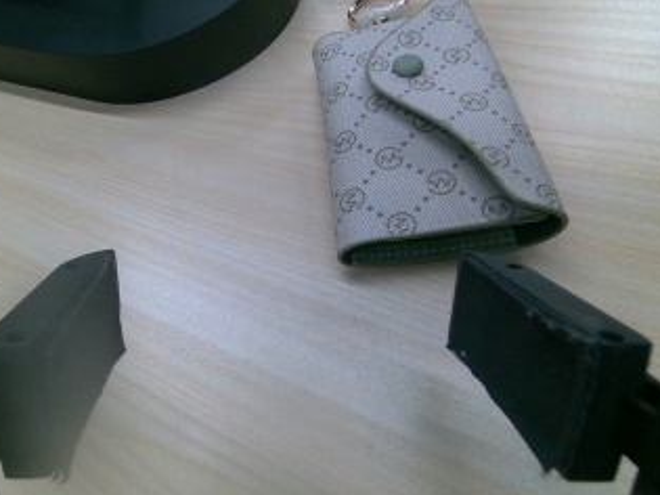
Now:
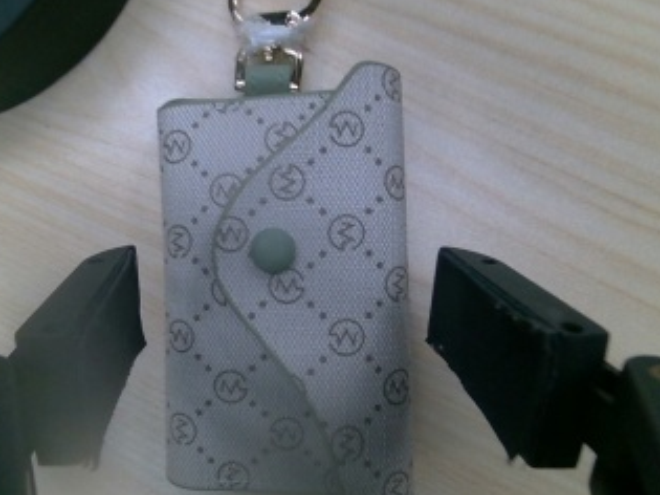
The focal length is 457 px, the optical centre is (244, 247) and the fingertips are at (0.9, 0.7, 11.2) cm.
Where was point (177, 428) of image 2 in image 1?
[347, 202]
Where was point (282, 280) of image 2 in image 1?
[418, 80]
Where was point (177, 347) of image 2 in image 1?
[342, 150]
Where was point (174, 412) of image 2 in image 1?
[346, 190]
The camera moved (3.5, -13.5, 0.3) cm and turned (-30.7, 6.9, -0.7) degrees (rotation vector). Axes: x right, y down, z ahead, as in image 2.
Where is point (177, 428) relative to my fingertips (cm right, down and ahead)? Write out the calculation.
Match in image 1: (347, 202)
Lens distortion: small
Corrected for the turn = (347, 202) rotated by (30.7, -6.9, 0.7) degrees = (308, -83)
Shift in y = -83 − 428 = -511 px
Pixels from centre = -83 − 247 = -330 px
Depth = (focal length × move down − pixels from centre × move ahead) ÷ shift = (457 × (-13.5) − (-330) × 0.3) ÷ (-511) = (-6169.5 − (-99)) ÷ (-511) = -6070.5 ÷ (-511) = 11.9 cm
Right of the camera = (x − centre x) × depth ÷ focal length = (177 − 244) × 11.9 ÷ 457 = -1.7 cm
Down from the camera = (y − centre y) × depth ÷ focal length = (428 − 247) × 11.9 ÷ 457 = 4.7 cm
Offset = (right, down, depth) − fingertips = (-1.7, 4.7, 11.9) − (0.9, 0.7, 11.2) = (-2.6, 4.0, 0.7) cm
Is that point where the fingertips would close? no
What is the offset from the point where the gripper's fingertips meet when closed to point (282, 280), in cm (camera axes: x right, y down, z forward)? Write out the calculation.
Match in image 1: (418, 80)
Lens distortion: small
Corrected for the turn = (418, 80) rotated by (30.7, -6.9, 0.7) degrees = (425, -287)
Shift in y = -287 − 280 = -567 px
Pixels from centre = -287 − 247 = -534 px
Depth = (focal length × move down − pixels from centre × move ahead) ÷ shift = (457 × (-13.5) − (-534) × 0.3) ÷ (-567) = (-6169.5 − (-160.2)) ÷ (-567) = -6009.3 ÷ (-567) = 10.6 cm
Right of the camera = (x − centre x) × depth ÷ focal length = (282 − 244) × 10.6 ÷ 457 = 0.9 cm
Down from the camera = (y − centre y) × depth ÷ focal length = (280 − 247) × 10.6 ÷ 457 = 0.8 cm
Offset = (right, down, depth) − fingertips = (0.9, 0.8, 10.6) − (0.9, 0.7, 11.2) = (0.0, 0.1, -0.6) cm
Is that point where the fingertips would close? yes
